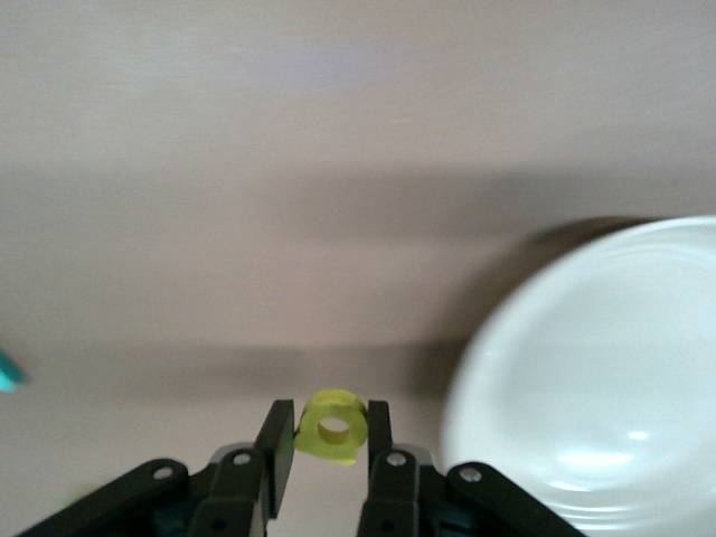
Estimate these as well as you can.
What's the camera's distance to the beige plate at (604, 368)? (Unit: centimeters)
21.9 centimeters

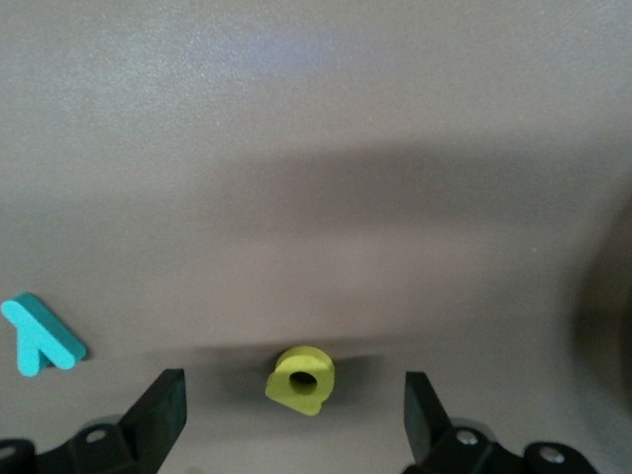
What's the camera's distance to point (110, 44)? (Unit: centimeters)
13.9 centimeters

